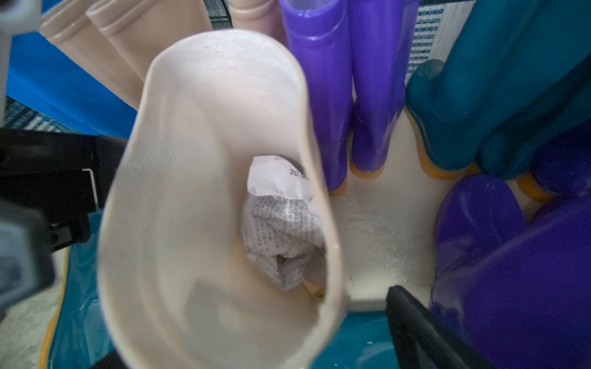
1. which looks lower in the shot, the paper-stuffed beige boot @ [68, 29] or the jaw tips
The jaw tips.
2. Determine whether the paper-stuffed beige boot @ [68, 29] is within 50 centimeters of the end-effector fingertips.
Yep.
